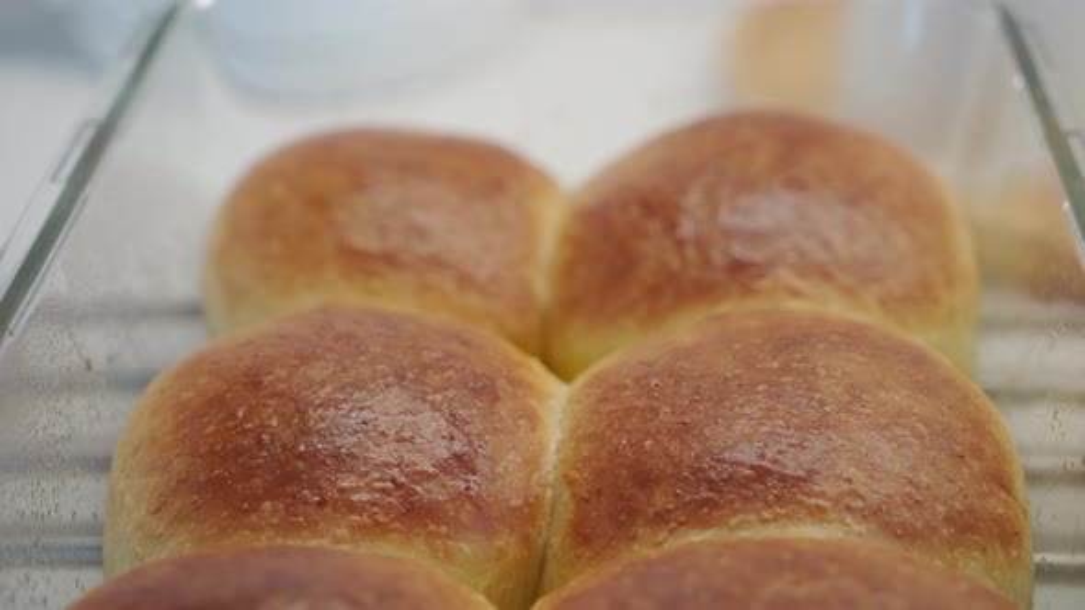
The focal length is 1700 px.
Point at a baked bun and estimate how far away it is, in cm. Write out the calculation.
Position in the image: (762, 237)
Endpoints: (559, 245), (964, 230)
Size in the image = sqrt((964 - 559)^2 + (245 - 230)^2) = 405 px
Actual size: about 7.3 cm
Depth = focal length * actual size / size in the image = 1700 * 7.3 / 405 = 30.6 cm
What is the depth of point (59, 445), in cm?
27.2
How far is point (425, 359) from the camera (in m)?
0.278
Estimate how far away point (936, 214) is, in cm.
31.2
